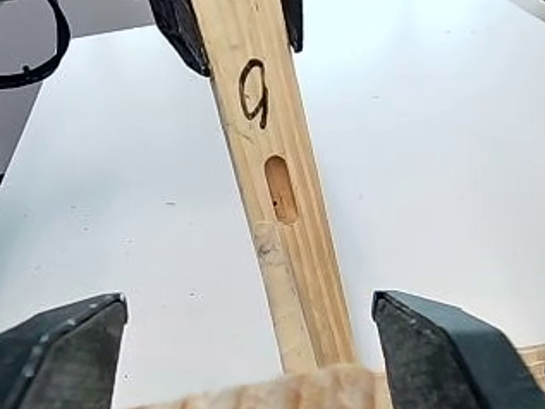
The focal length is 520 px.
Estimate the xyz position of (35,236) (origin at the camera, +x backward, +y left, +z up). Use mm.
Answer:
(-497, 231, -30)

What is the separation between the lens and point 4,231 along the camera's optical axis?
51.3cm

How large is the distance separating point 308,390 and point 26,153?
66.0cm

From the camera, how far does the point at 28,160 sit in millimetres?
632

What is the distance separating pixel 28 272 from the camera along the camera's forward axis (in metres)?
0.45

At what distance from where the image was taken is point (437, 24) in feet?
2.64

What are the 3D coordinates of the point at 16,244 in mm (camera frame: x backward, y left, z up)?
(-489, 247, -38)

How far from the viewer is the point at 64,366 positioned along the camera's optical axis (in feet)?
0.23

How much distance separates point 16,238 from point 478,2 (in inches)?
29.07

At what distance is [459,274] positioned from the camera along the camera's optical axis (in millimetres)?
385

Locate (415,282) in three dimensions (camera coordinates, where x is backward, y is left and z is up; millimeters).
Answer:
(-384, -104, -58)

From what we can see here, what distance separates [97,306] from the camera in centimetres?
8.5

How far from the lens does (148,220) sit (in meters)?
0.49

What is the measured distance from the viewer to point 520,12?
0.80 m
